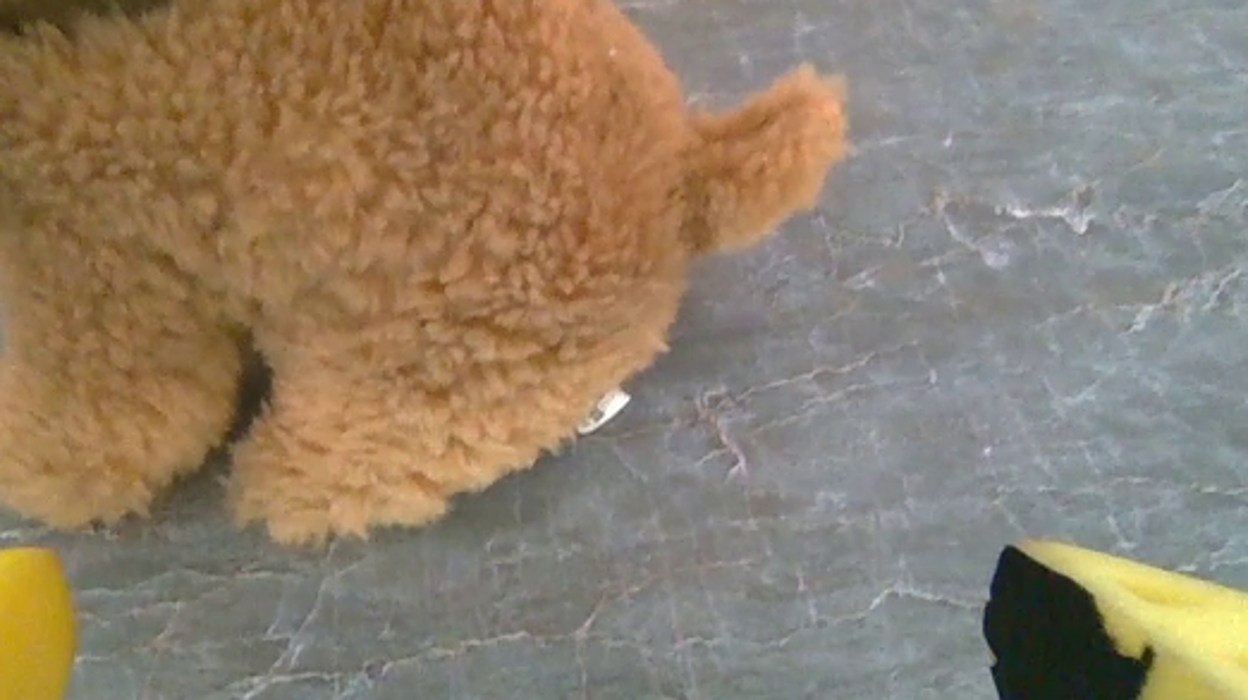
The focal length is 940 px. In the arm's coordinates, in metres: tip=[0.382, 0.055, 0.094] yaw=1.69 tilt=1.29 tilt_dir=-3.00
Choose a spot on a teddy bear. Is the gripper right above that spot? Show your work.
Teddy bear: pixel (273, 96)
Where the gripper would land: below the image
Gap right in the image ≈ -0.037 m
Gap up in the image ≈ 0.077 m
Image right, in the arm's axes = (cos(yaw), sin(yaw)) = (cos(1.69), sin(1.69)) = (-0.119, 0.993)
Image up, in the arm's axes = (-sin(yaw), cos(yaw)) = (-0.993, -0.119)
Move = gap right · image right + gap up · image up = -0.037 · (-0.119, 0.993) + 0.077 · (-0.993, -0.119) = (-0.072, -0.046) m
Target = tip + move = (0.382, 0.055) + (-0.072, -0.046) = (0.310, 0.009) m
Length of the move = √((-0.072)² + (-0.046)²) = 0.085 m
Lined up (within 0.02 m)? 0.085 ≥ 0.02, so no
